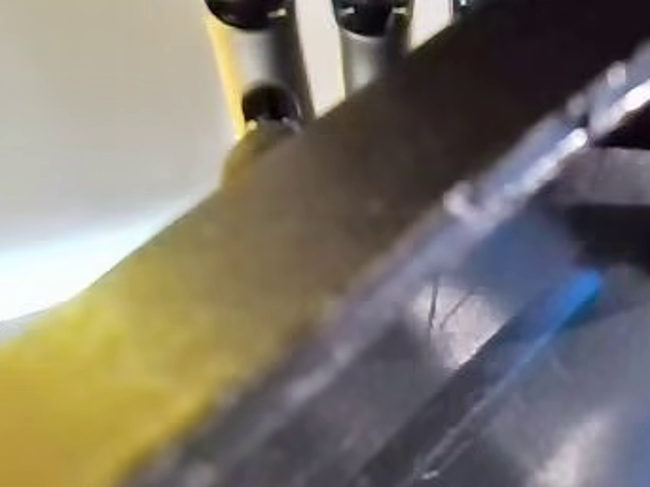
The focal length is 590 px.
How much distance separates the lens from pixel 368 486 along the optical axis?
100mm

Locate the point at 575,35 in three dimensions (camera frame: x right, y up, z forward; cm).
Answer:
(2.1, 1.8, 5.0)

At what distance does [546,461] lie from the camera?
0.365 feet

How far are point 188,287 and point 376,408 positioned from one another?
4.1 cm

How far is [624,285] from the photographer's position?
10.1 cm

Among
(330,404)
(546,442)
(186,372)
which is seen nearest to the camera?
(186,372)

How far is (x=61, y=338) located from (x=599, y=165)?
7.7 centimetres

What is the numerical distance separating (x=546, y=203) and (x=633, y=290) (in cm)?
2.9

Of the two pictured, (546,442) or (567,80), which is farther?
(546,442)

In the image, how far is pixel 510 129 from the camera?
4.5 cm

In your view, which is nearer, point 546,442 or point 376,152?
point 376,152

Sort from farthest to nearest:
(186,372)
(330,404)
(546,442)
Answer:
(546,442)
(330,404)
(186,372)

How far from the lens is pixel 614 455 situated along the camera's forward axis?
0.119 metres

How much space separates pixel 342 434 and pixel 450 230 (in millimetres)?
44

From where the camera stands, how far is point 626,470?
0.402ft

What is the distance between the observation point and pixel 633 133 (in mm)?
68

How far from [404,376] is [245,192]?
1.60 inches

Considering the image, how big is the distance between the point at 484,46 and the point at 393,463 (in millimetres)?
73

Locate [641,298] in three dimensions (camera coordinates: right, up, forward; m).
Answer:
(0.059, -0.010, 0.103)

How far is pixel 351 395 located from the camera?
0.076 m

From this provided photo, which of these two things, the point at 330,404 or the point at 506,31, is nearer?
the point at 506,31

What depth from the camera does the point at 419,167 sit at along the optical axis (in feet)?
0.153

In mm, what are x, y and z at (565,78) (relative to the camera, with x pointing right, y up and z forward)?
(19, 13, 46)
